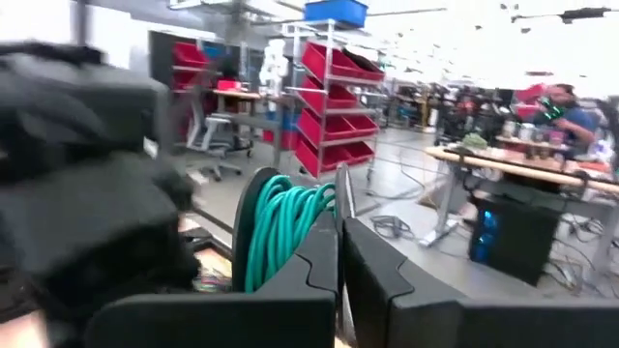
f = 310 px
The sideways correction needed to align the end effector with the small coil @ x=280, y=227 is 0.8 inches to the left.
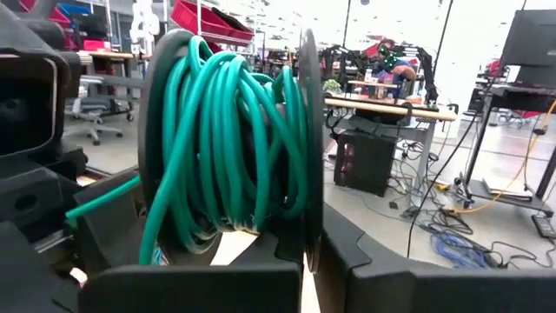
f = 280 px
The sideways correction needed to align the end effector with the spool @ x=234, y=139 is 0.9 inches to the left.
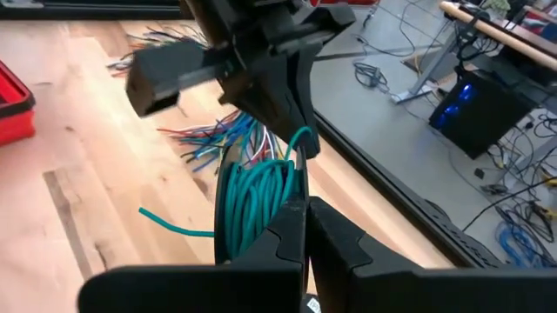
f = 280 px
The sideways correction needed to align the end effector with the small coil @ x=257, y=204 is 0.7 inches to the left.
